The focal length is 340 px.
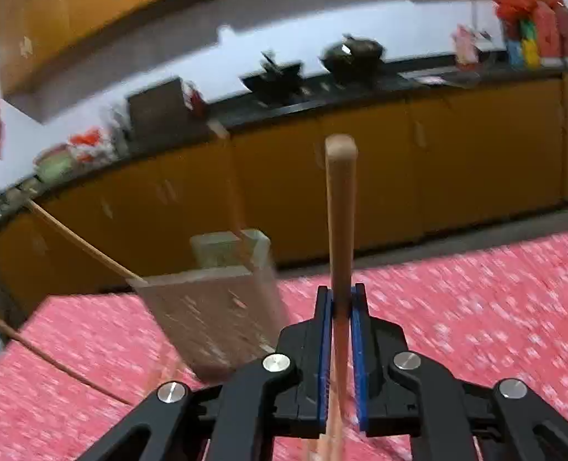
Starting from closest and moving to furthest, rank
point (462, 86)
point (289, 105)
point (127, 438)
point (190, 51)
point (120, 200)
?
1. point (127, 438)
2. point (462, 86)
3. point (289, 105)
4. point (120, 200)
5. point (190, 51)

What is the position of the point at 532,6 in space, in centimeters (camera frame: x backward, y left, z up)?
(-115.1, -127.2, 119.8)

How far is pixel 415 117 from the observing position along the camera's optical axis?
1286 mm

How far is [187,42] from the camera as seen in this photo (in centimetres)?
177.6

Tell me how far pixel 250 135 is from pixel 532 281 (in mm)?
1258

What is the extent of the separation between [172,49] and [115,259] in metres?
1.276

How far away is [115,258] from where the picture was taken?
1802mm

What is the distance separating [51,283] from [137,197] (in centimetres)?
70.8

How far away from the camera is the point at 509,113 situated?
120.2cm

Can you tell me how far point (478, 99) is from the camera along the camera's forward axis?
120.2 centimetres

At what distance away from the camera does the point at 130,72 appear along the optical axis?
1890 mm

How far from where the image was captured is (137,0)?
135.0 cm

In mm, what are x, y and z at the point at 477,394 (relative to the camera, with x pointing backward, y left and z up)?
(-63, -42, -39)

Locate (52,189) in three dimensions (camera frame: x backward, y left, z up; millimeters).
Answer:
(-1646, 1371, 209)

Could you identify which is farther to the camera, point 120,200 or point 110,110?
point 110,110

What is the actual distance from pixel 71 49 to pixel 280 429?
2.278 meters

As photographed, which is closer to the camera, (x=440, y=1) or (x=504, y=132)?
(x=504, y=132)

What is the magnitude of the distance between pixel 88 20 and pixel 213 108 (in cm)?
97.3

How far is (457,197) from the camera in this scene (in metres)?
1.423

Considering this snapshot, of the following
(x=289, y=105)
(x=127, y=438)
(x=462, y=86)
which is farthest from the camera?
(x=289, y=105)

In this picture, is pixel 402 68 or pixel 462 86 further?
pixel 402 68

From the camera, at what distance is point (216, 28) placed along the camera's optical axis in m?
1.724

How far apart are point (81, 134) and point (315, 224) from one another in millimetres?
1841
